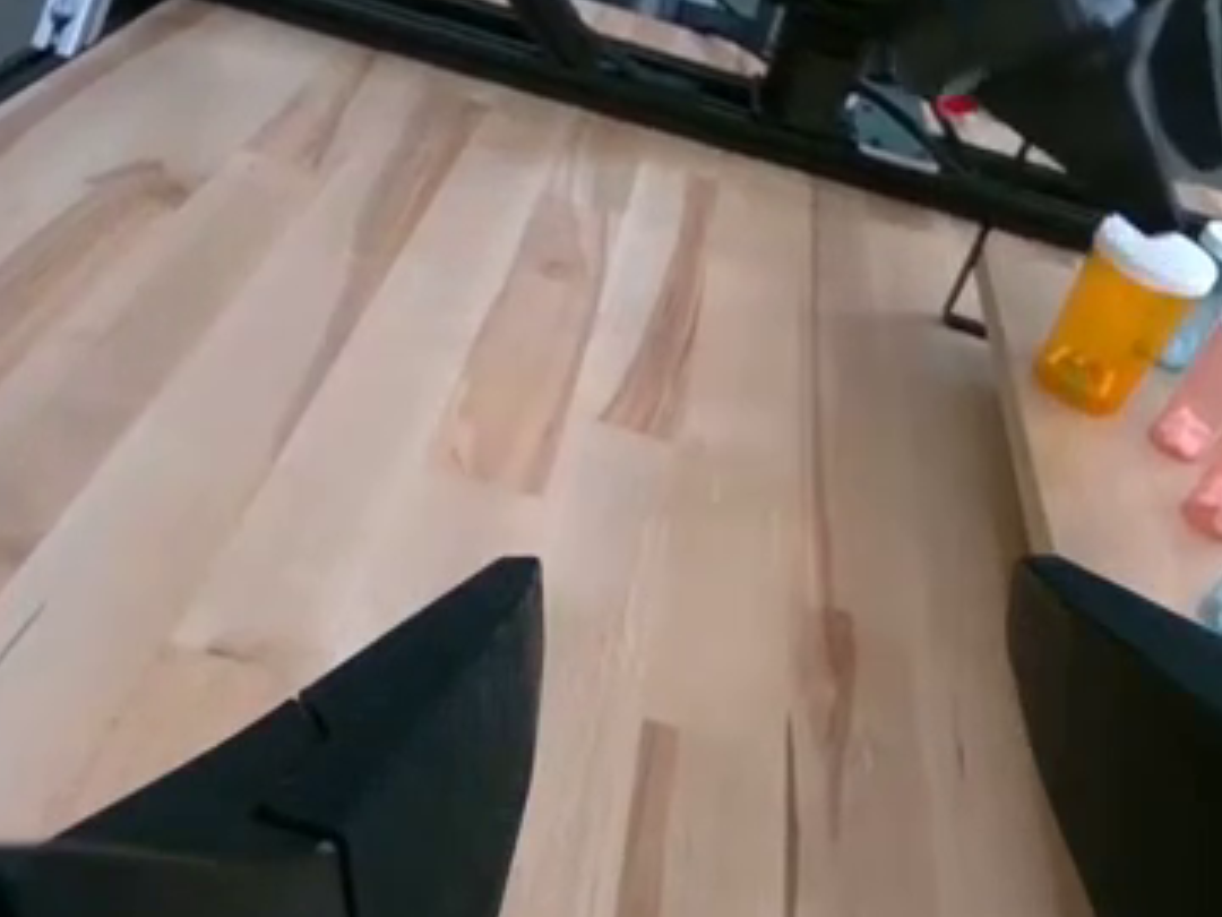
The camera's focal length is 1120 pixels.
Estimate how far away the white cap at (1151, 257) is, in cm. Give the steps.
Real span ~ 4.4 cm
Opposite edges: (1098, 241), (1215, 278)
Span in the image = sqrt((1215 - 1098)**2 + (278 - 241)**2) = 123 px
Depth = focal length * real span / span in the image = 1120 * 4.4 / 123 = 40.1 cm
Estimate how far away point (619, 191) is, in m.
0.58
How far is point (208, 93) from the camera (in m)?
0.55
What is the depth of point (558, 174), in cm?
57.8
